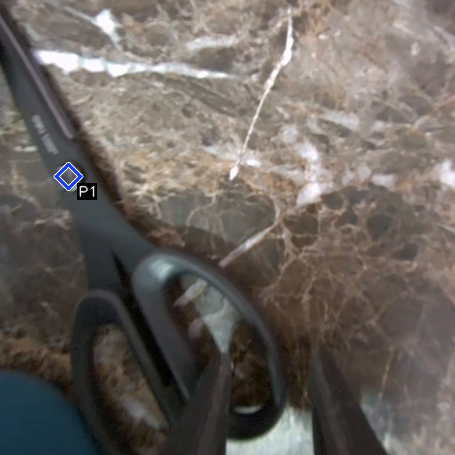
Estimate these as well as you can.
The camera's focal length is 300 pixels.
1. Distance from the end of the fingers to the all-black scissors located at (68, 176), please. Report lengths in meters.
0.090
